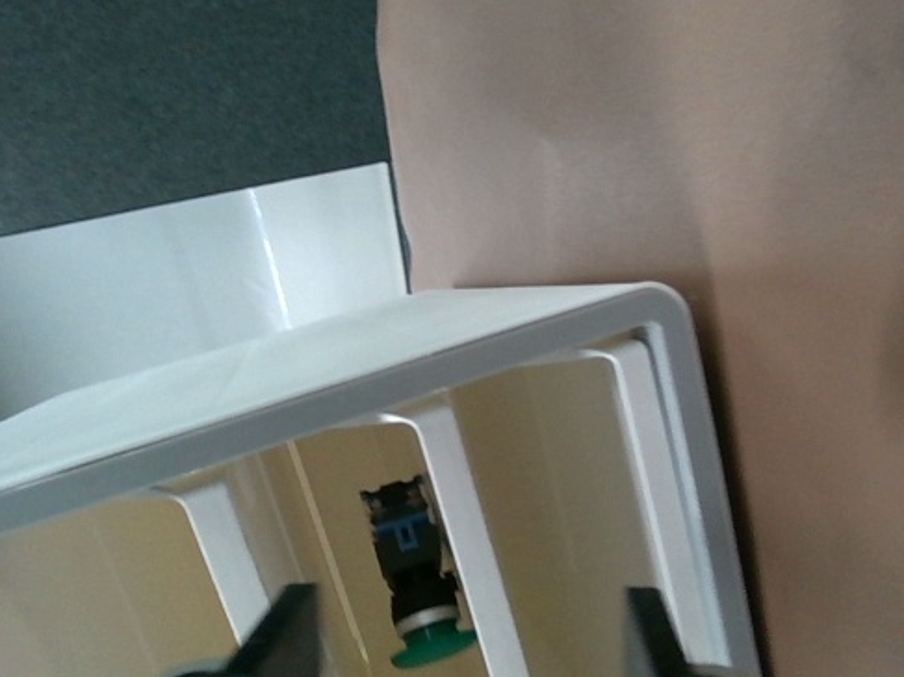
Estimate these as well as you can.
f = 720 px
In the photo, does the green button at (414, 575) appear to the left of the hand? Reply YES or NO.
YES.
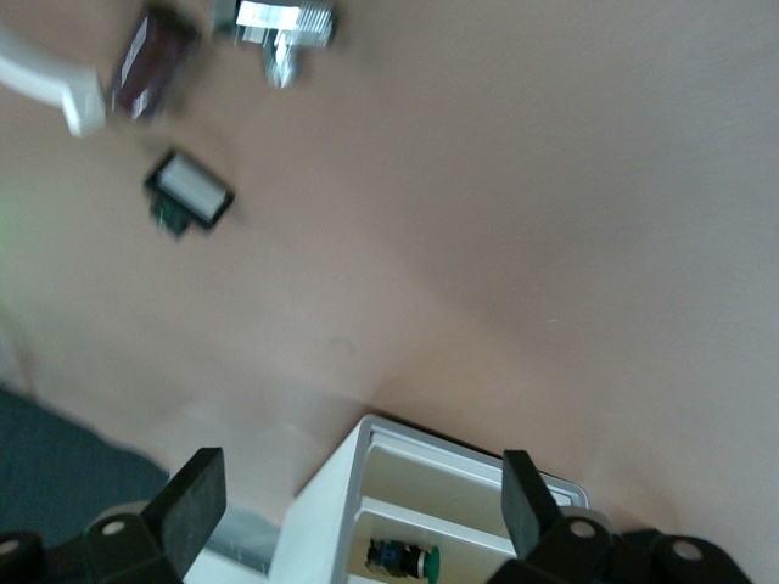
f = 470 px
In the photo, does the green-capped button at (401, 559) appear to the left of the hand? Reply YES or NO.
NO.
